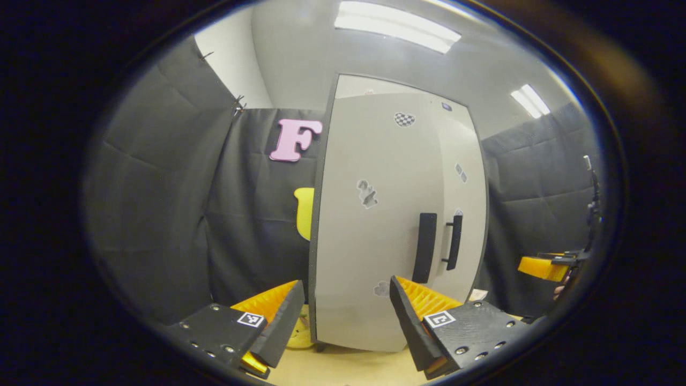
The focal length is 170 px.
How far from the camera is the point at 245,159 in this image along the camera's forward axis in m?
0.909

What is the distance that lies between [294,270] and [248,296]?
1.258ft

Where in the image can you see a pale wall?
[230, 59]

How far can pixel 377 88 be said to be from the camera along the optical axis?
449 mm

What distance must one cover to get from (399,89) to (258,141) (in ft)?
2.906

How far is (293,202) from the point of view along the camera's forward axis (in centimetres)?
92.0

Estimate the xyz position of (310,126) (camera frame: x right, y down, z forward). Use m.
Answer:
(-0.218, -0.510, 1.038)

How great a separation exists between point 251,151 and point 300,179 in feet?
1.285

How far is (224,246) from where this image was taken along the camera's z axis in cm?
75.7

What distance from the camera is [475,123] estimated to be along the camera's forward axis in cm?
49.0

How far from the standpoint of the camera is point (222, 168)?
2.786 feet

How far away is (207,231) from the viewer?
2.402ft

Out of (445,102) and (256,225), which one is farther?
(256,225)

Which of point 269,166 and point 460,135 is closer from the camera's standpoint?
point 460,135

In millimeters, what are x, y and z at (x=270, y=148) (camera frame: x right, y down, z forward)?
(-449, -329, 966)

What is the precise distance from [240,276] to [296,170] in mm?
797

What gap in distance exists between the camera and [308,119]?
107.0cm

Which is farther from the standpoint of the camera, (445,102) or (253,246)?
(253,246)
